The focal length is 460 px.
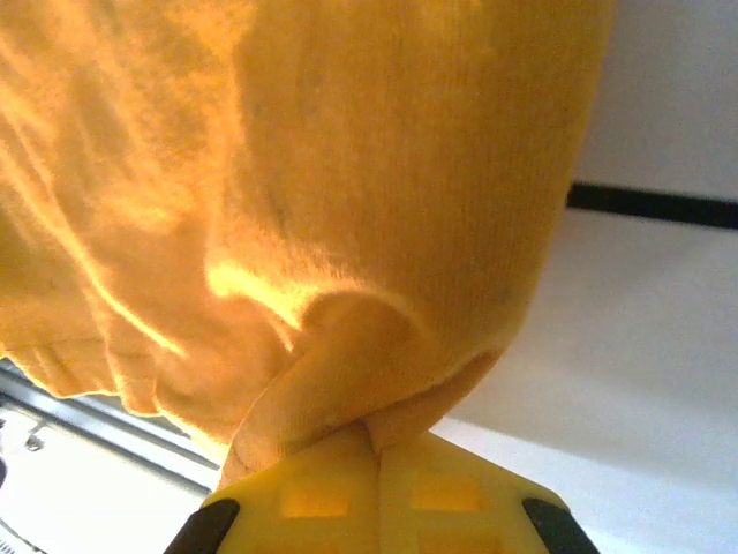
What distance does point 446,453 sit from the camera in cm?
7.6

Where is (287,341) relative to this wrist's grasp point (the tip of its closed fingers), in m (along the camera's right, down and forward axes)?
(-0.021, -0.020, 0.016)

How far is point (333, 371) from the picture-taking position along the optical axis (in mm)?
89

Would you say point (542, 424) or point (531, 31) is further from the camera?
point (542, 424)

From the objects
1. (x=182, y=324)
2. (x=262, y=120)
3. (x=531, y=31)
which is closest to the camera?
(x=531, y=31)

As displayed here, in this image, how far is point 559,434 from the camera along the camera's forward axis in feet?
0.314

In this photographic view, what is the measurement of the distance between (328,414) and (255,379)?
38mm

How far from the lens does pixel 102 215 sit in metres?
0.116

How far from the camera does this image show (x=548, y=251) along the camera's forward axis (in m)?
0.072

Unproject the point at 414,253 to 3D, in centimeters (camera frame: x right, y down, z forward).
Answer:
(0.8, -0.5, 7.8)

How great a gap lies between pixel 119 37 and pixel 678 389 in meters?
0.120

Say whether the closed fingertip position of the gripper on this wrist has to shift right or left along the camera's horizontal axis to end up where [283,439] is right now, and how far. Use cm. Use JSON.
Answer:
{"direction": "left", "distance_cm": 2.0}

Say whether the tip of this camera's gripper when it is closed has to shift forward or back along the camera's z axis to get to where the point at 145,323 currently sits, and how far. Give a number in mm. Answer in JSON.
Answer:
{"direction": "forward", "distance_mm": 36}

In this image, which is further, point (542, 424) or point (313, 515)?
point (542, 424)

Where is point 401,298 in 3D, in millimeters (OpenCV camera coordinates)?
(6, 3, 82)

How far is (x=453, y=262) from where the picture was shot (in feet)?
0.251

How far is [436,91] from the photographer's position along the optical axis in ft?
0.210

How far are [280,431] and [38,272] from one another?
0.111 meters

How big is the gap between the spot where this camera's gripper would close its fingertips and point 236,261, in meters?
0.049

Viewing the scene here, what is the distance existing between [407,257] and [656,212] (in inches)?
1.47

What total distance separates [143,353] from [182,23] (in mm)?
102

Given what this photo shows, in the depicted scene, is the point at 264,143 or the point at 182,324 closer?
the point at 264,143

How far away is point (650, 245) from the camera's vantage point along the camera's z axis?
65 millimetres

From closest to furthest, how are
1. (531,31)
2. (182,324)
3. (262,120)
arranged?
(531,31) < (262,120) < (182,324)

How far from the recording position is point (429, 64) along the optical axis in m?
0.063

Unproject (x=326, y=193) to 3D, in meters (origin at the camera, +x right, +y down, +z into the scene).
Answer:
(-0.007, -0.016, 0.081)

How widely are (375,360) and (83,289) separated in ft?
0.363
